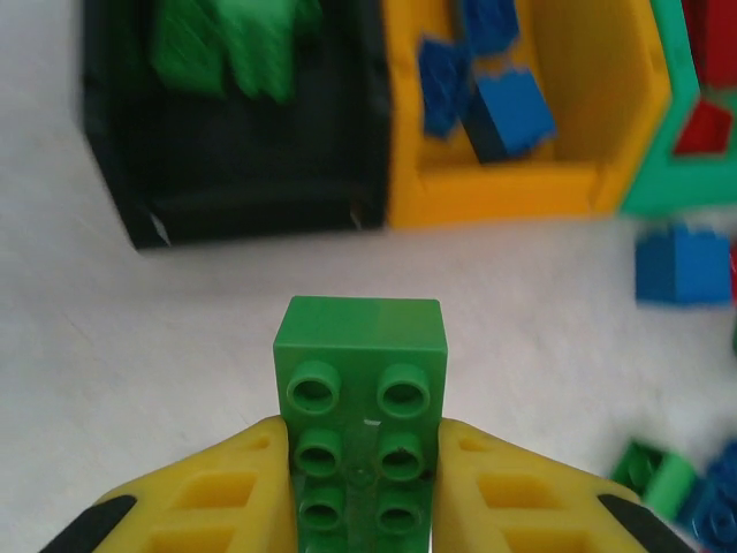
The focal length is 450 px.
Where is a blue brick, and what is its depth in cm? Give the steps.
Pixel: (682, 265)
Edges: (683, 226), (683, 304)
Size in pixels = 304 - 226 = 78 px
Physical size ≈ 4.2 cm
Depth = focal length · physical size / size in pixels = 450 · 4.2 / 78 = 24.2 cm
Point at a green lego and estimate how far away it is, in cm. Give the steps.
Pixel: (359, 362)
Edges: (287, 423), (437, 427)
Size in pixels = √((437 - 287)² + (427 - 423)²) = 150 px
Physical size ≈ 2.9 cm
Depth = focal length · physical size / size in pixels = 450 · 2.9 / 150 = 8.7 cm
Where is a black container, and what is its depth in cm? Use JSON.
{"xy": [198, 167], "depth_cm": 24.5}
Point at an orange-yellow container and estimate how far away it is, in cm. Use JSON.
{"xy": [592, 52], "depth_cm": 22.7}
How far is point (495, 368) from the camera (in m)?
0.25
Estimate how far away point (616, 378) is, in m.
0.26
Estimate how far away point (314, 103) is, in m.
0.26
